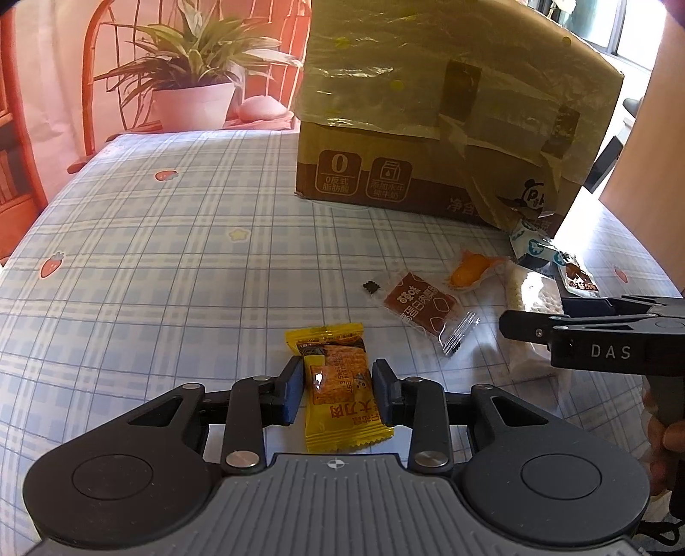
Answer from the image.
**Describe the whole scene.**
A black gripper has its jaws around a small yellow packet on a table with a pale checked covering. Other small packets lie farther back, near a large cardboard box with tape on it. A hand holding another black device marked DAS is at the right, and a potted plant and a red chair appear in the background.

**Which is the closer of the two, the spot at 329,503 or the spot at 498,131?**
Should be the spot at 329,503.

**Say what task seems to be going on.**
A gripper seems to be picking up a small yellow packet from the table.

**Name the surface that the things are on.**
A table with a pale checked covering

**How far does the spot at 320,435 sit from the yellow sachet at 338,385?**
Straight line: 0.025 meters.

**What's the distance to the yellow sachet at 338,385 from the camera position?**
The yellow sachet at 338,385 sits about 0.144 meters away.

**Which is at less depth: the spot at 100,268 or the spot at 320,435?**
The nearer one is the spot at 320,435.

